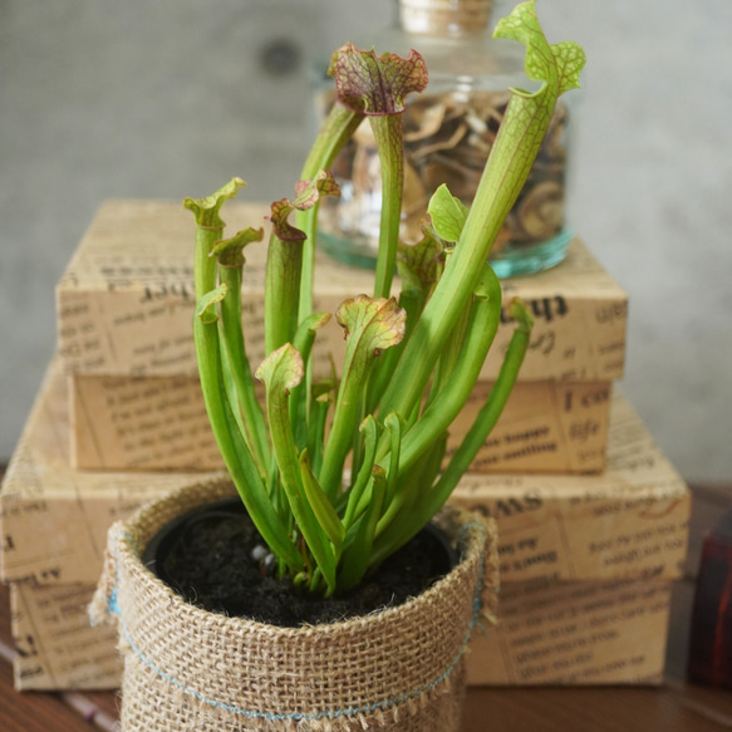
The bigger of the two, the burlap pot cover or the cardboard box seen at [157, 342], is the cardboard box.
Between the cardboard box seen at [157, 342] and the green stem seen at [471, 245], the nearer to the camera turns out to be the green stem.
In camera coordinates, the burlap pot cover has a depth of 36.3cm.
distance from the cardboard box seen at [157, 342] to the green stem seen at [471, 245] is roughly 17.7cm
